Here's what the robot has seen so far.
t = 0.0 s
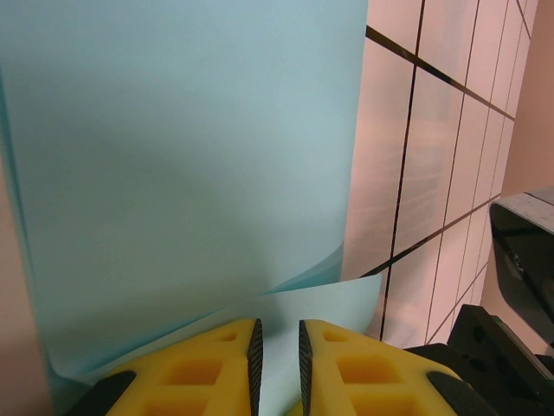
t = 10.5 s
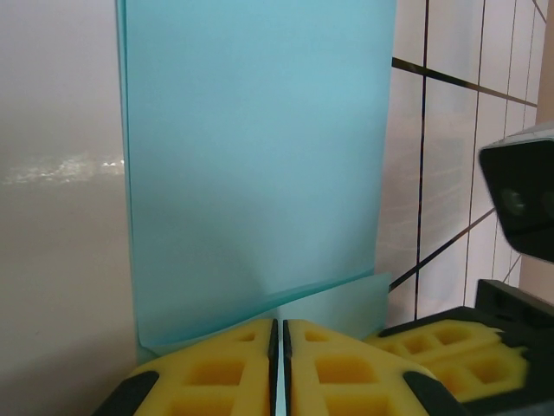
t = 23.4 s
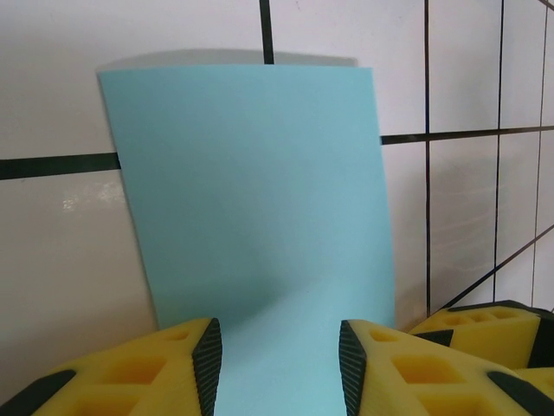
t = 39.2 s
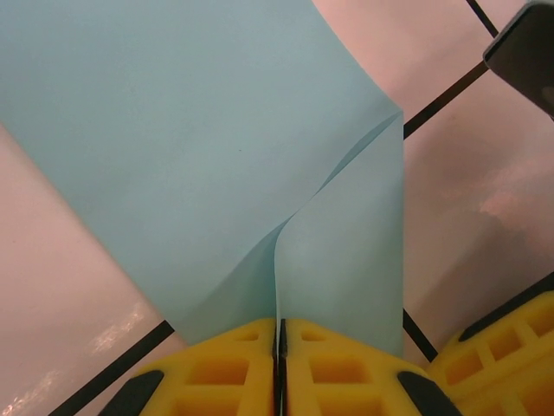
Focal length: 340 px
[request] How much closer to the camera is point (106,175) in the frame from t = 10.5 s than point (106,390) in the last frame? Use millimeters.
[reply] 21 mm
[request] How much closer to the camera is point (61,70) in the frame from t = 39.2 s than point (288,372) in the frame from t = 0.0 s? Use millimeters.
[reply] 30 mm
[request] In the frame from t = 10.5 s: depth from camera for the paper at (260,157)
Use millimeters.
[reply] 91 mm
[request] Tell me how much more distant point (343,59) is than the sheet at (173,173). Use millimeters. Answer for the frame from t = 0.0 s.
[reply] 41 mm
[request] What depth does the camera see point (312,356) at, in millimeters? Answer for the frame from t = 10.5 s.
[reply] 69 mm
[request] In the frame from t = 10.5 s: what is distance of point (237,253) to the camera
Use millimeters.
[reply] 89 mm
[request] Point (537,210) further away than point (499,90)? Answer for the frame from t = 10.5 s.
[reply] No
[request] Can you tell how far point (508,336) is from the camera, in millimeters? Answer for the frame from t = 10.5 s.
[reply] 106 mm
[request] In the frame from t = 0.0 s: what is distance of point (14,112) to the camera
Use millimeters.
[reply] 50 mm
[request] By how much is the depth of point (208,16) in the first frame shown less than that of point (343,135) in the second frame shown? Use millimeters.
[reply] 48 mm
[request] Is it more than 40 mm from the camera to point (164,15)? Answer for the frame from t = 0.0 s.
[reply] Yes
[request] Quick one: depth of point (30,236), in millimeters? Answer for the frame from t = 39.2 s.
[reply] 84 mm
